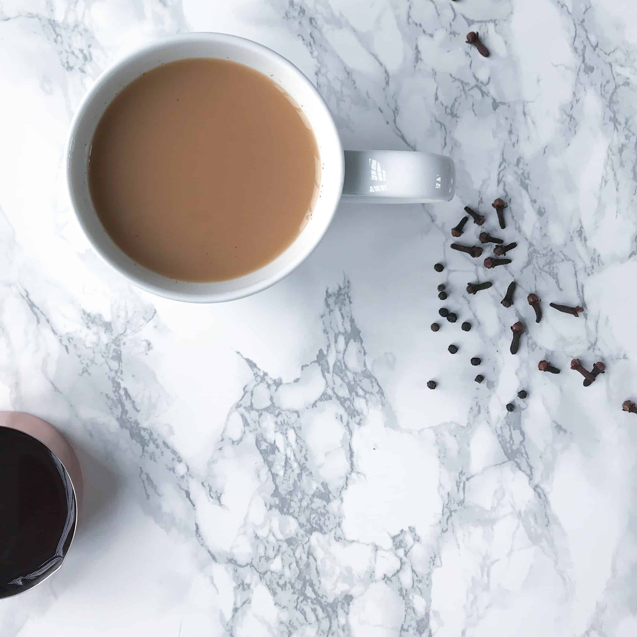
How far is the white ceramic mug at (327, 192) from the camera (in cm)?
50.4
